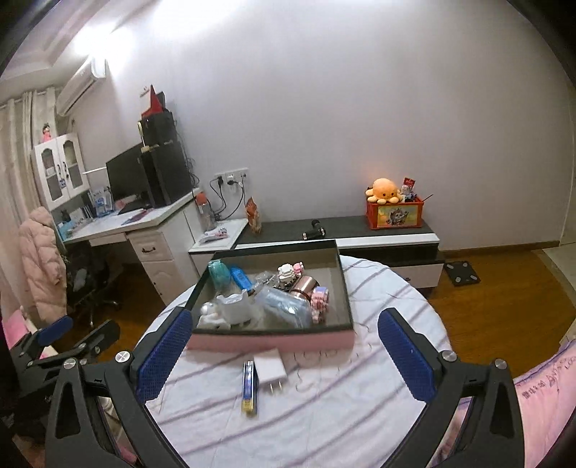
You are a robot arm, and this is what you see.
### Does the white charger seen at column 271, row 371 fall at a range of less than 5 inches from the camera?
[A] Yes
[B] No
B

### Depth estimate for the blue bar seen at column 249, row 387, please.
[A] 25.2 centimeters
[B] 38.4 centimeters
A

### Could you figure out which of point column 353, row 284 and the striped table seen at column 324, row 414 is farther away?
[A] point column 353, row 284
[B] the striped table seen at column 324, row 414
A

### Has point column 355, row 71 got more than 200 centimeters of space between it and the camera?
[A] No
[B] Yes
A

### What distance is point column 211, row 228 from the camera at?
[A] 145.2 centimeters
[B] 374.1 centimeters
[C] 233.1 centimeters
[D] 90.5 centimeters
A

